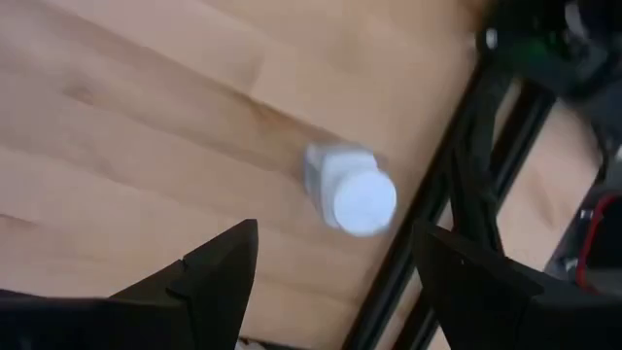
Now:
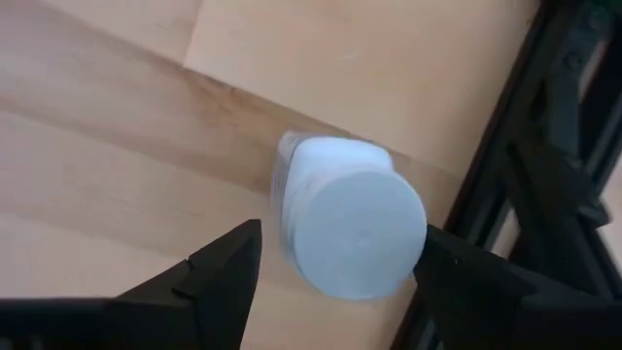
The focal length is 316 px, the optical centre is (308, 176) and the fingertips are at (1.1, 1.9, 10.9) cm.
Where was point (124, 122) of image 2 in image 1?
[209, 131]
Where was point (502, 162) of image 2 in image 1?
[448, 162]
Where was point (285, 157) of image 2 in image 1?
[314, 162]
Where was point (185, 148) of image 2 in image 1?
[247, 150]
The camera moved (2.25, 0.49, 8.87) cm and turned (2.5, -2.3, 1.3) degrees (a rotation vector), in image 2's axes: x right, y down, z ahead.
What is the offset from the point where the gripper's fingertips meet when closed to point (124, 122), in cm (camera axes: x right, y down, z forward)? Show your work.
Match in image 1: (209, 131)
Lens distortion: small
Without the rotation = (209, 131) rotated by (-2.5, 2.3, -1.3) degrees = (222, 148)
Disparity in x = 222 − 124 = 98 px
Pixels from centre = 222 − 308 = -86 px
Depth = (focal length × move right − pixels from centre × move ahead) / disparity = (316 × 2.25 − (-86) × 8.87) / 98 = (711 − (-762.82)) / 98 = 1473.82 / 98 = 15.0 cm
Right of the camera = (x − centre x) × depth / focal length = (124 − 308) × 15.0 / 316 = -8.7 cm
Down from the camera = (y − centre y) × depth / focal length = (122 − 176) × 15.0 / 316 = -2.6 cm
Offset = (right, down, depth) − fingertips = (-8.7, -2.6, 15.0) − (1.1, 1.9, 10.9) = (-9.8, -4.5, 4.1) cm
Would closing now pinch that exact spot? no
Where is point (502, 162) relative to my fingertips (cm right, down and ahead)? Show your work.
Match in image 1: (448, 162)
Lens distortion: small
Without the rotation = (448, 162) rotated by (-2.5, 2.3, -1.3) degrees = (463, 172)
Disparity in x = 463 − 502 = -39 px
Pixels from centre = 463 − 308 = 155 px
Depth = (focal length × move right − pixels from centre × move ahead) / disparity = (316 × 2.25 − 155 × 8.87) / (-39) = (711 − 1374.85) / (-39) = -663.85 / (-39) = 17.0 cm
Right of the camera = (x − centre x) × depth / focal length = (502 − 308) × 17.0 / 316 = 10.4 cm
Down from the camera = (y − centre y) × depth / focal length = (162 − 176) × 17.0 / 316 = -0.8 cm
Offset = (right, down, depth) − fingertips = (10.4, -0.8, 17.0) − (1.1, 1.9, 10.9) = (9.3, -2.7, 6.1) cm
Would closing now pinch that exact spot? no
